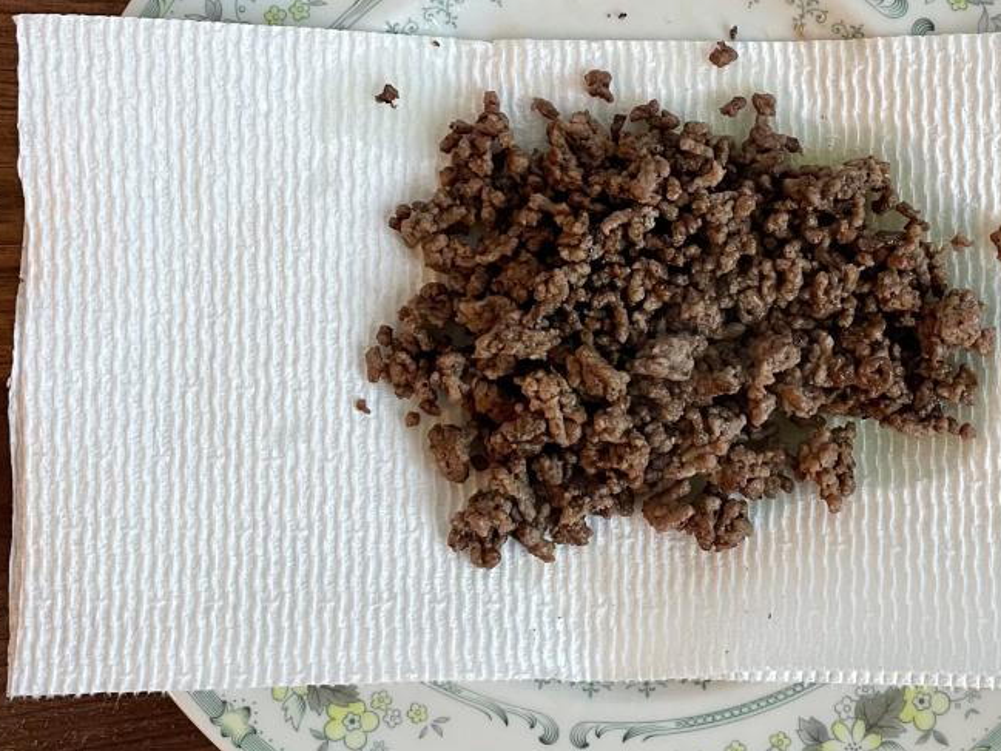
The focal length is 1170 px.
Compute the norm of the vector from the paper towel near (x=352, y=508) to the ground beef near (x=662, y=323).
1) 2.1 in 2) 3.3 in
2) 3.3 in

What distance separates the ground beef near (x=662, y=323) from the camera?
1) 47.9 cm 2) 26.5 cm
2) 26.5 cm

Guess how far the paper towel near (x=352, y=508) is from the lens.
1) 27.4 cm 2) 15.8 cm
1) 27.4 cm

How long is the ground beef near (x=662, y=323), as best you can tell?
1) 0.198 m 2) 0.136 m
2) 0.136 m

